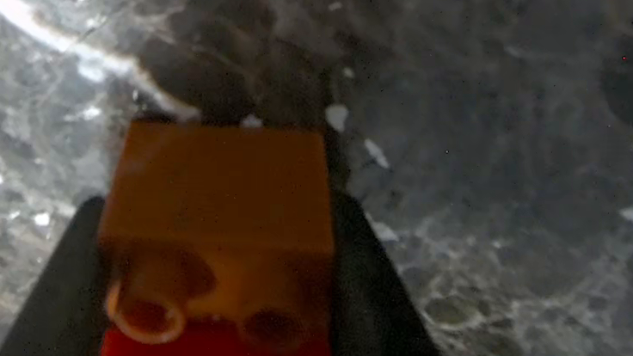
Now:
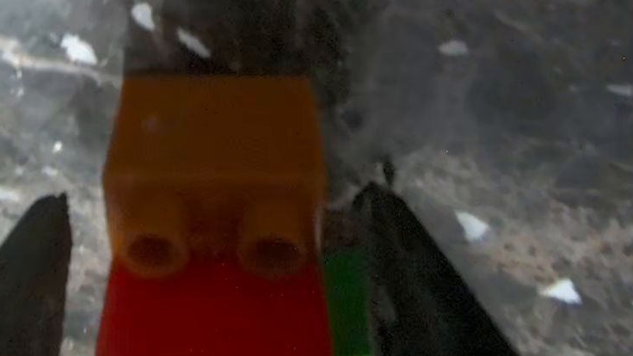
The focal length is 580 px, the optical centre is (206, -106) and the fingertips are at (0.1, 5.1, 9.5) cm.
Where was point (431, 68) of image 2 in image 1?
[605, 227]
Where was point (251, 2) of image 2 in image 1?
[451, 130]
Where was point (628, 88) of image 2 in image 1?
out of view
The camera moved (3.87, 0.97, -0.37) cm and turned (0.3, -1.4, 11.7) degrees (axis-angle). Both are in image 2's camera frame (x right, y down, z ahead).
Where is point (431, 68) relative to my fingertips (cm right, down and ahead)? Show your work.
In image 1: (605, 227)
Lens distortion: small
Without the rotation = (605, 227) rotated by (-0.3, 1.4, -11.7) degrees = (689, 146)
Parallax in x = 689 - 431 = 258 px
Pixels from centre = 689 - 206 = 483 px
Depth = (focal length · move right - pixels from centre · move ahead) / parallax = (580 · 3.87 - 483 · (-0.37)) / 258 = (2244.6 - (-178.71)) / 258 = 2423.31 / 258 = 9.4 cm
Right of the camera ≈ 3.6 cm
Down from the camera ≈ 2.6 cm
From the fingertips = (right, down, depth) - fingertips = (3.6, 2.6, 9.4) - (0.1, 5.1, 9.5) = (3.5, -2.5, -0.1) cm
Between the fingers? no
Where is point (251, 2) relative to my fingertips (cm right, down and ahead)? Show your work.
In image 1: (451, 130)
Lens distortion: small
Without the rotation = (451, 130) rotated by (-0.3, 1.4, -11.7) degrees = (512, 79)
Parallax in x = 512 - 251 = 261 px
Pixels from centre = 512 - 206 = 306 px
Depth = (focal length · move right - pixels from centre · move ahead) / parallax = (580 · 3.87 - 306 · (-0.37)) / 261 = (2244.6 - (-113.22)) / 261 = 2357.82 / 261 = 9.0 cm
Right of the camera = (x - centre x) · depth / focal length = (251 - 206) · 9.0 / 580 = 0.7 cm
Down from the camera = (y - centre y) · depth / focal length = (2 - (-106)) · 9.0 / 580 = 1.7 cm
From the fingertips = (right, down, depth) - fingertips = (0.7, 1.7, 9.0) - (0.1, 5.1, 9.5) = (0.6, -3.4, -0.5) cm
Between the fingers? no
